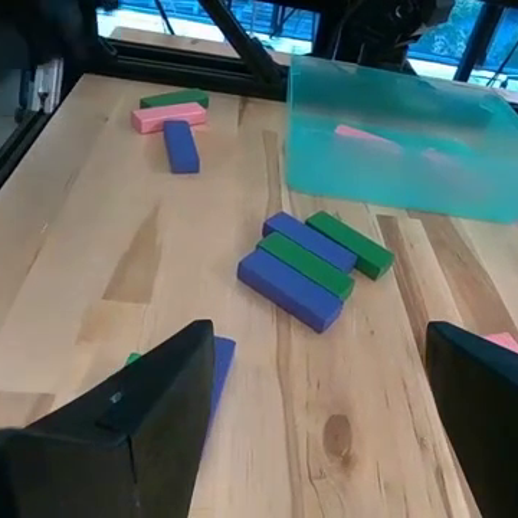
Between the green block @ (373,256) and the pink block @ (150,117), the object deeper in the scene is the pink block.
From the image, the width of the blue block @ (297,294) is estimated at 3 cm.
Judging from the image, the blue block @ (297,294) is about 8 cm long.
